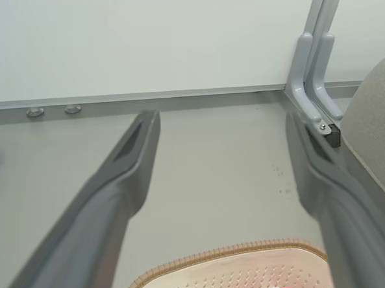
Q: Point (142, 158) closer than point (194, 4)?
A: yep
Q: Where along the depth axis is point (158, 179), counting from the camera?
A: 69.2 centimetres
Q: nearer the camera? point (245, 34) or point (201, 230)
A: point (201, 230)
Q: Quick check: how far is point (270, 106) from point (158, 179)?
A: 40.6 centimetres
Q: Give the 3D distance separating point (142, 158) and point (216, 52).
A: 70.2 centimetres
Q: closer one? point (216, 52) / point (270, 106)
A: point (216, 52)
